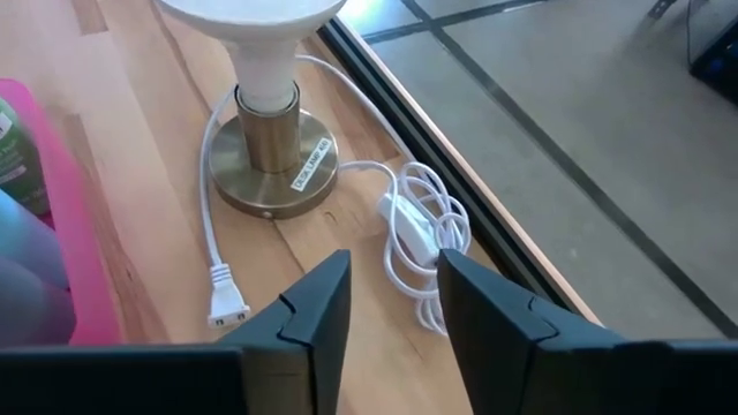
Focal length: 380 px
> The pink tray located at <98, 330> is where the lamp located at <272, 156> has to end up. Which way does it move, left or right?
Left.
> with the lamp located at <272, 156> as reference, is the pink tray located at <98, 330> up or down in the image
Down.
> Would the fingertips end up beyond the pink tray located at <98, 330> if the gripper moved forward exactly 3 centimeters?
No.
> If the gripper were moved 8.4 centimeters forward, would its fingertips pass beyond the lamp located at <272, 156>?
No.
